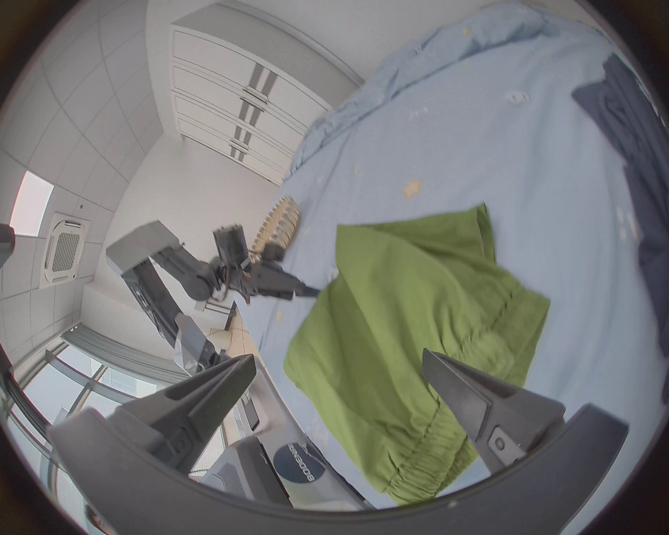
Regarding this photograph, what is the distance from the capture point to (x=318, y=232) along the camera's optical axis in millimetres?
453

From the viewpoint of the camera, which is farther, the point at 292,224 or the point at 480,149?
the point at 292,224

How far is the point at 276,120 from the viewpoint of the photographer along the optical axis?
127.9cm

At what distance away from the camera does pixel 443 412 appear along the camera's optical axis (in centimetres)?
11.5

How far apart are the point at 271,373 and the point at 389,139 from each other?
624 millimetres

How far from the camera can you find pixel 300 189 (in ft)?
2.57

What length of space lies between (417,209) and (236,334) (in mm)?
3547

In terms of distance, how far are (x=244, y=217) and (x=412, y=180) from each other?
3407 mm

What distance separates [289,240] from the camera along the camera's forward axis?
0.60 metres

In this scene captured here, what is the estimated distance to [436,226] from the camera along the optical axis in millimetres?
192

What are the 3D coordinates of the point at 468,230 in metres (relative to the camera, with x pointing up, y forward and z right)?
(0.039, 0.158, 0.141)

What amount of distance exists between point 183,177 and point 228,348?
3.18m

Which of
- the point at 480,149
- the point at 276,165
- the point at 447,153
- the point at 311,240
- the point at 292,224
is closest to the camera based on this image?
the point at 480,149

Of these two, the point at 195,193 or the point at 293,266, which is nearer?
the point at 293,266

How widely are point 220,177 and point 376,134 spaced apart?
331.7cm

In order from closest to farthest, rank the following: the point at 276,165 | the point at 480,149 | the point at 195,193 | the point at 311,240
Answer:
the point at 480,149, the point at 311,240, the point at 276,165, the point at 195,193

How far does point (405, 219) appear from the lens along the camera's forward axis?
0.807 ft

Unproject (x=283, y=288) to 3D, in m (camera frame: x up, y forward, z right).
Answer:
(-0.028, 0.245, -0.069)

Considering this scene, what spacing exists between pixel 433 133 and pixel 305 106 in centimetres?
135.0

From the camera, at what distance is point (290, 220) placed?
545 millimetres

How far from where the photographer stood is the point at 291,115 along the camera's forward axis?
1.19 meters

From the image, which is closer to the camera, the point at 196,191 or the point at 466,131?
the point at 466,131

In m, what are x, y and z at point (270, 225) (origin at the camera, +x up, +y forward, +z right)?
(0.181, 0.736, -0.268)
